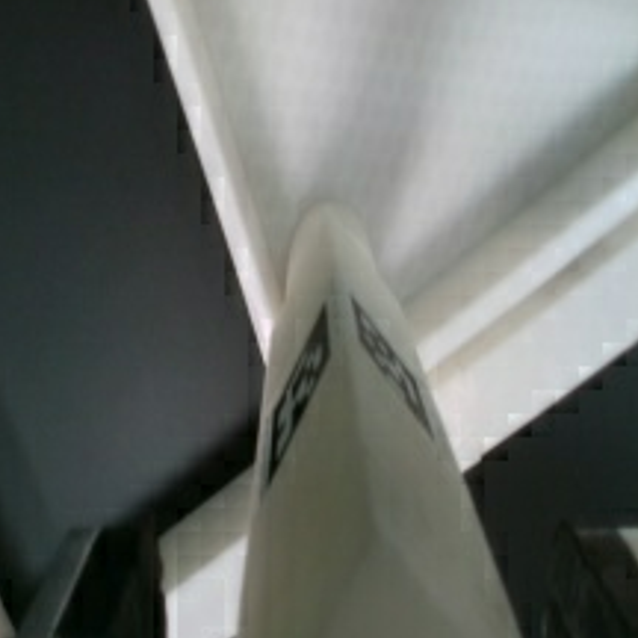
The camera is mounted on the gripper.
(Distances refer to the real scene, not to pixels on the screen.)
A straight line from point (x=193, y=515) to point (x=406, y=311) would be 10 centimetres long.
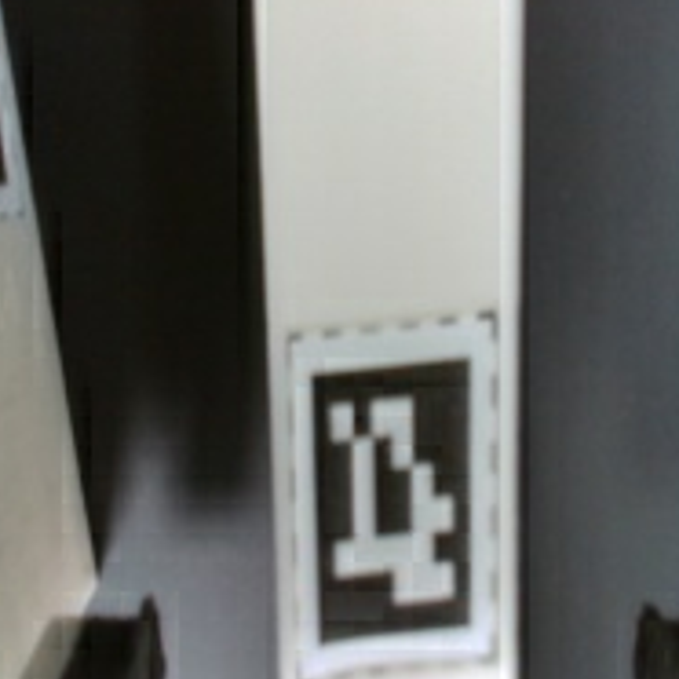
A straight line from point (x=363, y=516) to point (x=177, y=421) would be 4 centimetres long.
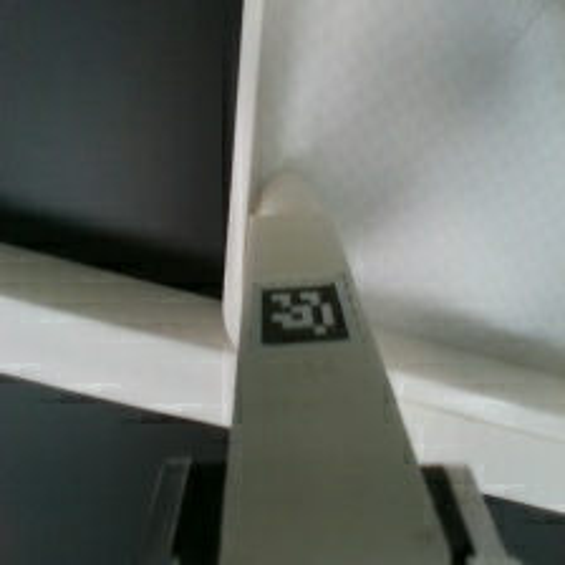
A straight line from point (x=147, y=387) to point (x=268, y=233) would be 7 centimetres long.
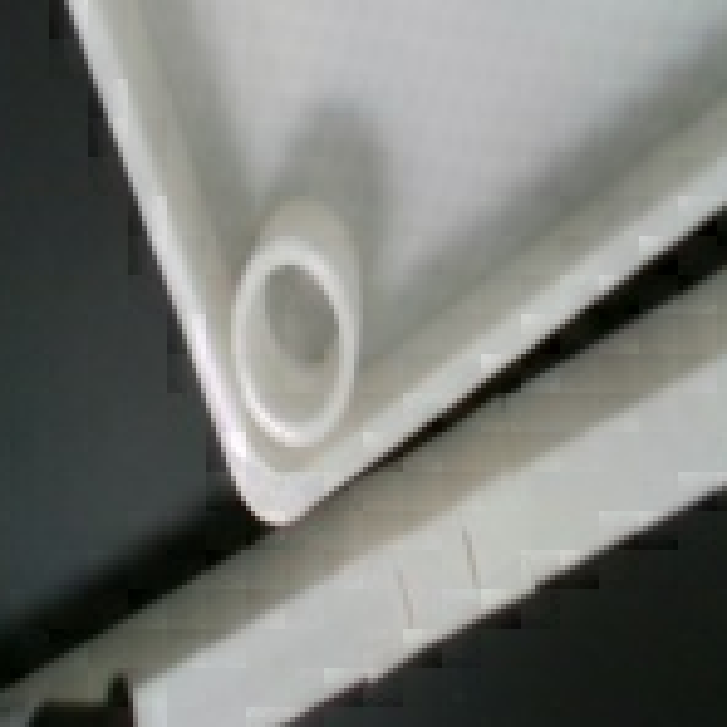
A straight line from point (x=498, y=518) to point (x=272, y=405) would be 7 centimetres long.
